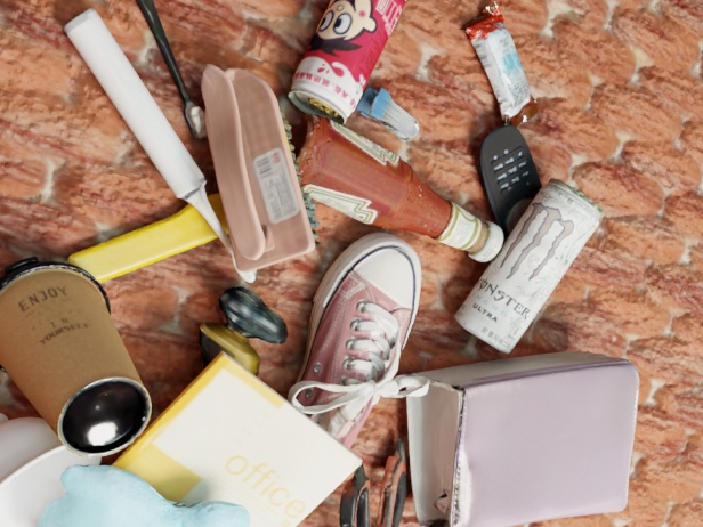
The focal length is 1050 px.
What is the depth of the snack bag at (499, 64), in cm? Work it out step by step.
Edge pixels: (480, 12), (526, 121)
Physical size across the view ≈ 10.1 cm
Size in pixels = √((526 - 480)² + (121 - 12)²) = 118 px
Depth = focal length · physical size / size in pixels = 1050 · 10.1 / 118 = 89.9 cm
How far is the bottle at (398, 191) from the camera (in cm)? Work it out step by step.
Edge pixels: (300, 148), (501, 248)
Physical size across the view ≈ 18.2 cm
Size in pixels = √((501 - 300)² + (248 - 148)²) = 225 px
Depth = focal length · physical size / size in pixels = 1050 · 18.2 / 225 = 84.9 cm
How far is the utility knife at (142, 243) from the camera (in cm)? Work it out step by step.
Edge pixels: (82, 268), (205, 219)
Physical size across the view ≈ 9.8 cm
Size in pixels = √((205 - 82)² + (268 - 219)²) = 132 px
Depth = focal length · physical size / size in pixels = 1050 · 9.8 / 132 = 78.0 cm
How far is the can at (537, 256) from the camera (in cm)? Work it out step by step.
Edge pixels: (580, 190), (479, 339)
Physical size across the view ≈ 15.3 cm
Size in pixels = √((580 - 479)² + (339 - 190)²) = 180 px
Depth = focal length · physical size / size in pixels = 1050 · 15.3 / 180 = 89.2 cm
